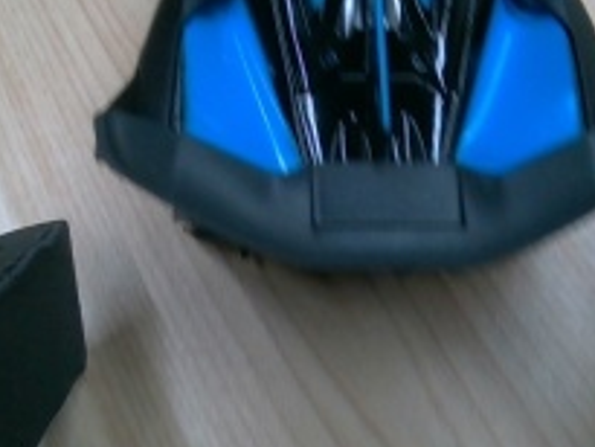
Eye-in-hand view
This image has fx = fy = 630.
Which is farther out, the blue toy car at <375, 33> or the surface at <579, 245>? the surface at <579, 245>
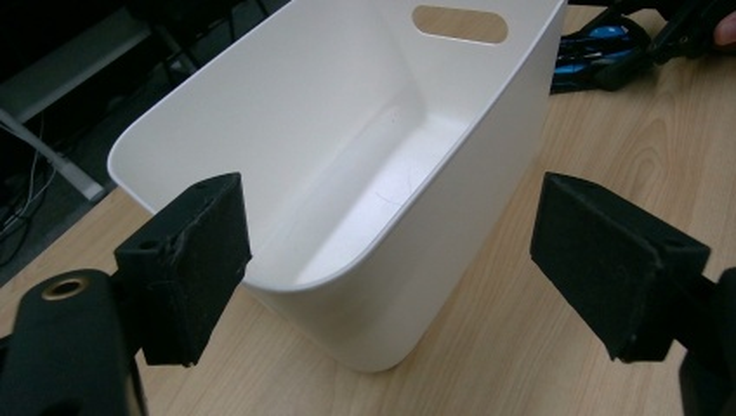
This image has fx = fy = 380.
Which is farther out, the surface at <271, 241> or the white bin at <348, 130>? the white bin at <348, 130>
